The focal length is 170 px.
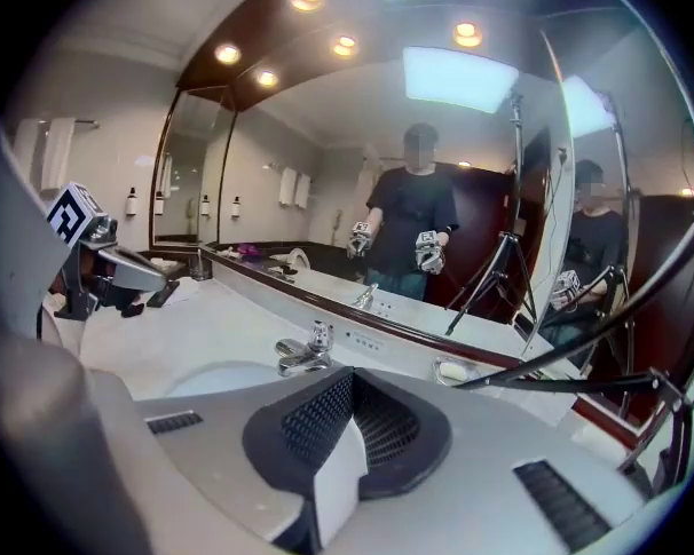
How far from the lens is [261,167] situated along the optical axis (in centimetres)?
125.1

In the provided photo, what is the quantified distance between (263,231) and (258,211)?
0.659ft

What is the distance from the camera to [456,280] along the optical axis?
1.313 m

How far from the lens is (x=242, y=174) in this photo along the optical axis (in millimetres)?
1140

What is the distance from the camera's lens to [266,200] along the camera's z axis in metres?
1.402

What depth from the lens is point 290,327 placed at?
0.515m

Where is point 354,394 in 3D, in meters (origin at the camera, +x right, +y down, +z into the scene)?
(0.004, 0.076, 0.099)

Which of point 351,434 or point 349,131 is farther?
point 349,131

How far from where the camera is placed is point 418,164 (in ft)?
2.589

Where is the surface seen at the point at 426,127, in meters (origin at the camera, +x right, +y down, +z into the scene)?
(0.412, -0.806, 0.687)

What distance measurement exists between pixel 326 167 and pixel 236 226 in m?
1.175

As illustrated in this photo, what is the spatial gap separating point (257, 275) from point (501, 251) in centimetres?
81.6

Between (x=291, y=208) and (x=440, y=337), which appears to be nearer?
(x=440, y=337)

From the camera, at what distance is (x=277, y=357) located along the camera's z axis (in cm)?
38.9

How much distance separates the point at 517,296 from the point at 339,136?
2055 mm

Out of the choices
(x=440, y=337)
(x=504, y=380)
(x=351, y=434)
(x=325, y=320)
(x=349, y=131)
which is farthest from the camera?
(x=349, y=131)

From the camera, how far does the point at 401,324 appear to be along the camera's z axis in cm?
37.5

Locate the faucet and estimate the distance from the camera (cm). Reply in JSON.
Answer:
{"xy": [302, 351], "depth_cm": 33.8}
